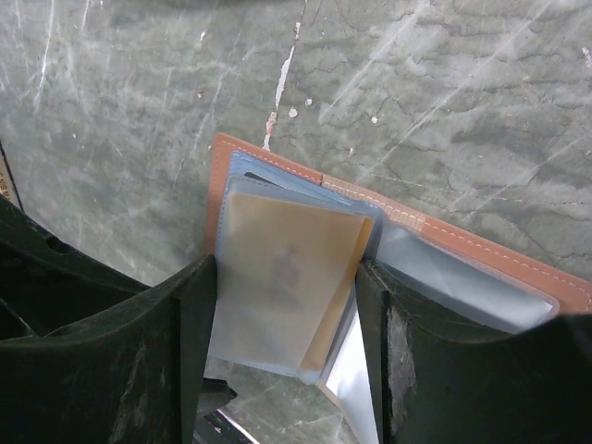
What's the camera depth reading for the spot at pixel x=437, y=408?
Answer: The depth is 72 mm.
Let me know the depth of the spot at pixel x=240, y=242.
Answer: Around 138 mm.
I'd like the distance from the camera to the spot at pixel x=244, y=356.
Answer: Roughly 163 mm from the viewpoint.
